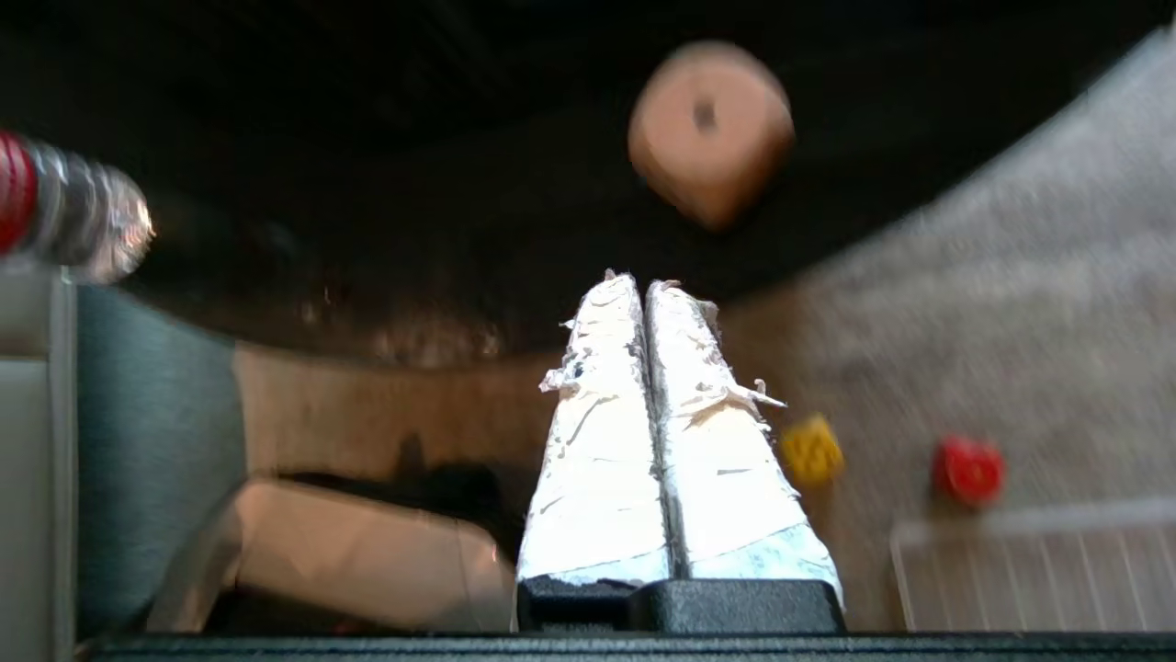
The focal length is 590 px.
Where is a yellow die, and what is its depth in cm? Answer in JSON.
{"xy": [812, 448], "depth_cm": 64.2}
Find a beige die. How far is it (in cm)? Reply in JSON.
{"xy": [709, 129], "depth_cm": 23.4}
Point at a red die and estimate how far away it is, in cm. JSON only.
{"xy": [968, 471], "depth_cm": 60.0}
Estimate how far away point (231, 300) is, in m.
0.36
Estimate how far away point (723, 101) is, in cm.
23.3
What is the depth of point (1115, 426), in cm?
59.4
